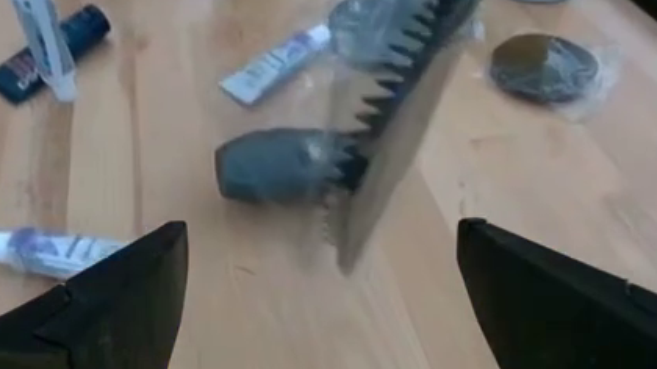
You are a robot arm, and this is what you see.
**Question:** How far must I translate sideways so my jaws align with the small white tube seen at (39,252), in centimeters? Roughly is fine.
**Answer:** Left 14 centimeters

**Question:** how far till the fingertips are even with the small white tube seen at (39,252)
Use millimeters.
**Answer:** 142 millimeters

